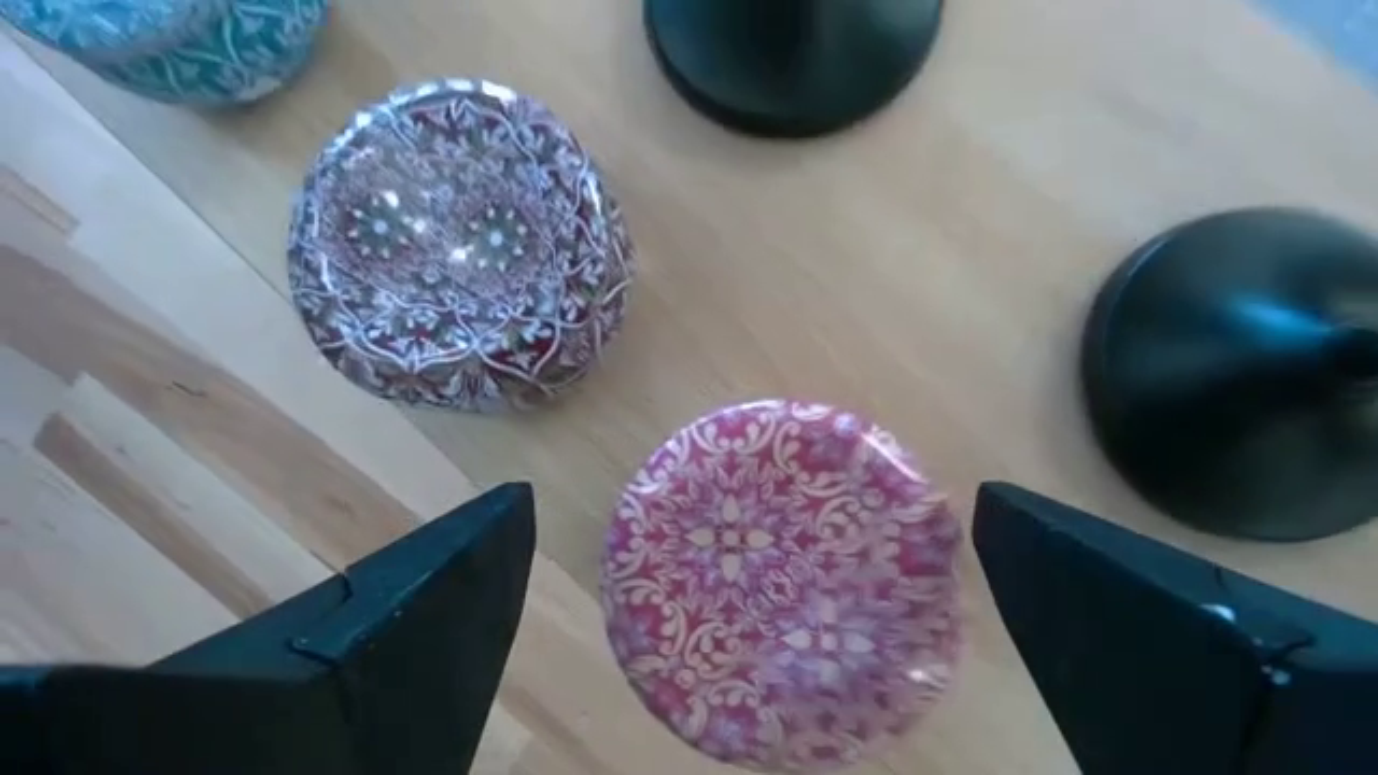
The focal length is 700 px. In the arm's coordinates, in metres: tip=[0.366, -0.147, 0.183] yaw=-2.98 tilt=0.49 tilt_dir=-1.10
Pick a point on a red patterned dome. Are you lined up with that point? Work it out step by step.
Red patterned dome: pixel (780, 571)
Spot straight below the gripper: (771, 505)
Offset right in the picture: about 0.001 m
Offset up in the picture: about -0.010 m
Picture right, in the arm's axes = (cos(yaw), sin(yaw)) = (cos(-2.98), sin(-2.98)) = (-0.987, -0.161)
Picture up, in the arm's axes = (-sin(yaw), cos(yaw)) = (0.161, -0.987)
Move = offset right * picture right + offset up * picture up = 0.001 * (-0.987, -0.161) + (-0.010) * (0.161, -0.987) = (-0.003, 0.010) m
Target = tip + move = (0.366, -0.147) + (-0.003, 0.010) = (0.363, -0.137) m
Distance to move = sqrt((-0.003)^2 + 0.010^2) = 0.010 m
Lined up (within 0.02 m)? 0.010 < 0.02, so yes
